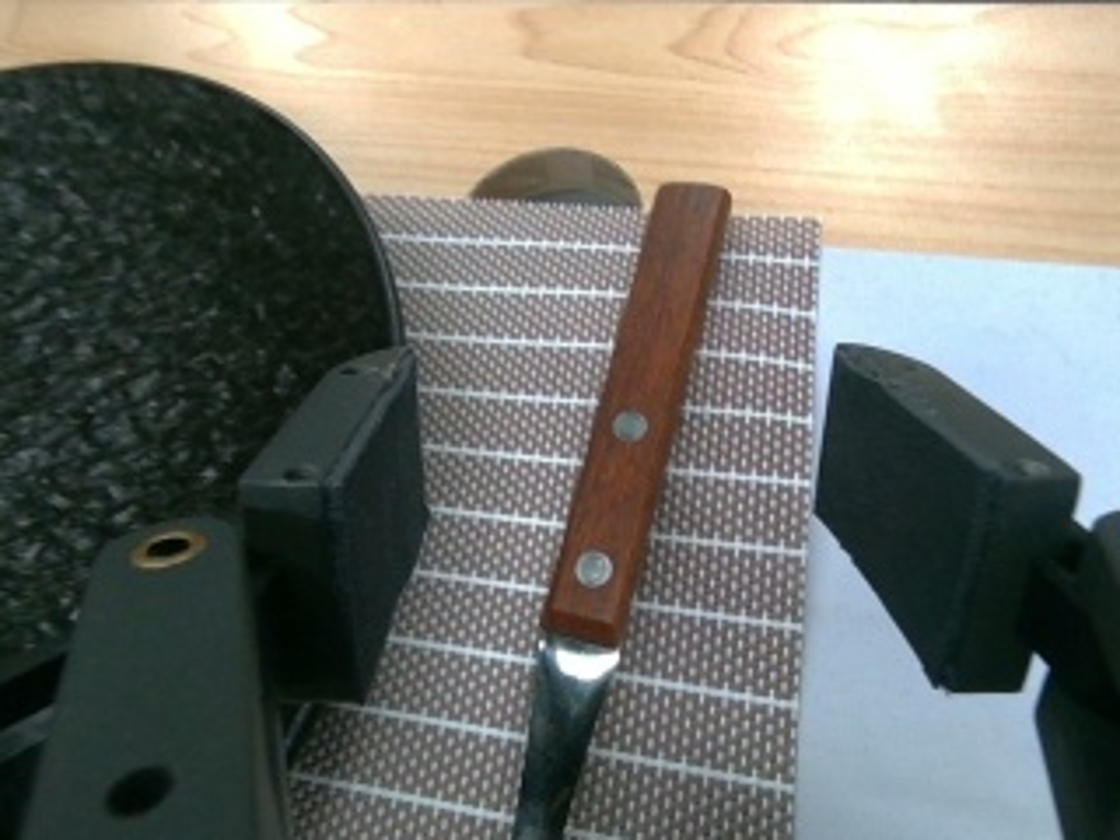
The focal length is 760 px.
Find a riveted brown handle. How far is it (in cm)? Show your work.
Position in the image: (638, 411)
Endpoints: (601, 401), (676, 420)
Size in pixels = √((676 − 601)² + (420 − 401)²) = 77 px
Real size ≈ 1.4 cm
Distance from the camera = focal length × real size / size in pixels = 760 × 1.4 / 77 = 13.8 cm
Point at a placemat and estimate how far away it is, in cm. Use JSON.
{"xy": [512, 271], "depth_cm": 16.9}
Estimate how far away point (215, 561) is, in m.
0.07
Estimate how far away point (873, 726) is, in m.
0.12
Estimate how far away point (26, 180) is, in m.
0.18
